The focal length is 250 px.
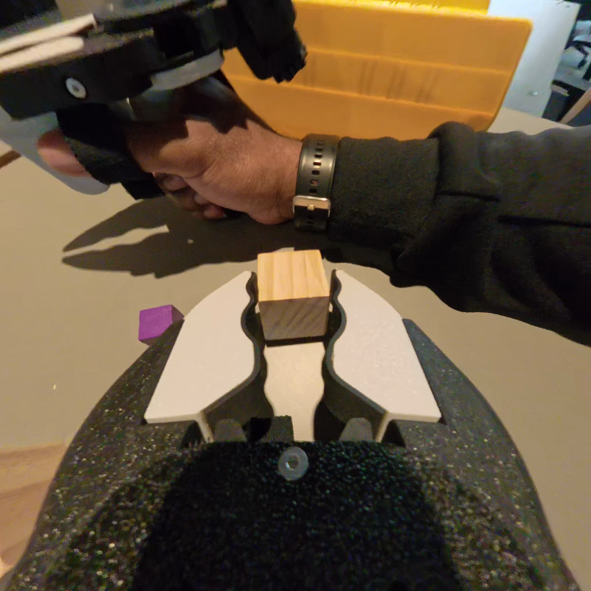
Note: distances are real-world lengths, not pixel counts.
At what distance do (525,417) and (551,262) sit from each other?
0.298 feet

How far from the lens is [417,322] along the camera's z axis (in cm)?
17.2

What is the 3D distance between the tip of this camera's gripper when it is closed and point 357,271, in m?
0.07

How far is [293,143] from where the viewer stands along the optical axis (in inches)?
6.27

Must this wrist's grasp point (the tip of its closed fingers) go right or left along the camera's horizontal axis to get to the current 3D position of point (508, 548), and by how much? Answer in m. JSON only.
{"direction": "right", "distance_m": 0.035}

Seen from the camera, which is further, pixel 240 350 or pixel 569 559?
pixel 569 559

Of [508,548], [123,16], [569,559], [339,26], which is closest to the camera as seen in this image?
[508,548]

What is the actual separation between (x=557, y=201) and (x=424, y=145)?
7.5cm

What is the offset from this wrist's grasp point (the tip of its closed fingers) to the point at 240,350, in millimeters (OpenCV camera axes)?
(-18, 28, -64)

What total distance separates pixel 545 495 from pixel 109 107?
0.960 ft

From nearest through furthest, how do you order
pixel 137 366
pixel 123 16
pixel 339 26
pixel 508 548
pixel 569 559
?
pixel 508 548 → pixel 137 366 → pixel 123 16 → pixel 569 559 → pixel 339 26

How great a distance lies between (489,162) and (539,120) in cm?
24.6

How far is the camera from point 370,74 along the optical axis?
188 mm

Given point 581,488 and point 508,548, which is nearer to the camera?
point 508,548

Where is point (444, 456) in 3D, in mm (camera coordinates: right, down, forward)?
(33, 36, 55)

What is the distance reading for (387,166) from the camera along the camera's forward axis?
0.15m

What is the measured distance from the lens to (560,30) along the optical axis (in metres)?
1.33

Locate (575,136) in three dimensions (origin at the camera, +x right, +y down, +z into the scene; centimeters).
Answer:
(15.1, -8.6, 13.3)

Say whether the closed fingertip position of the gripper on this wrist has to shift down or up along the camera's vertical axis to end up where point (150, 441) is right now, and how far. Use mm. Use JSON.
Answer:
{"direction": "down", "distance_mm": 43}

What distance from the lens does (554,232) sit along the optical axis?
0.431 feet

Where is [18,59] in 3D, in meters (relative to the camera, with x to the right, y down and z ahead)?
(-0.114, -0.097, 0.102)

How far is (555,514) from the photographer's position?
12.6 centimetres

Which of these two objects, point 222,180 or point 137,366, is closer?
point 137,366

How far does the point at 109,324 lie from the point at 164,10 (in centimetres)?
17.1

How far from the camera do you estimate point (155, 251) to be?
201mm

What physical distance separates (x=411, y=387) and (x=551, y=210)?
5.36 inches

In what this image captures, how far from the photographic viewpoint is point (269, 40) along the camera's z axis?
124 millimetres
